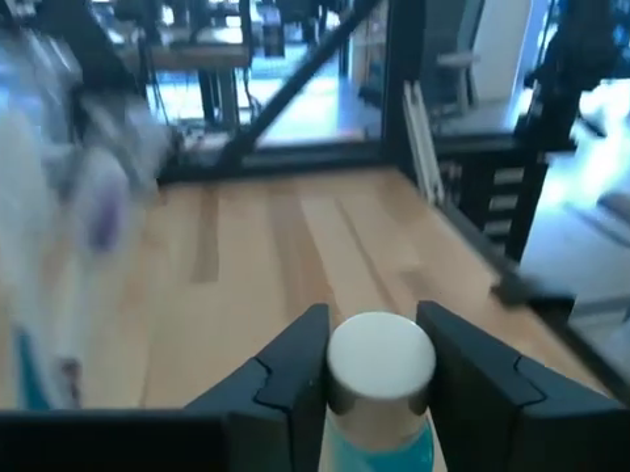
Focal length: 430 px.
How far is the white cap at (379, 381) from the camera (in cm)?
8.8
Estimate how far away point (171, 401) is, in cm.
25.2
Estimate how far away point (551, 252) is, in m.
1.905
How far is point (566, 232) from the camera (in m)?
2.056
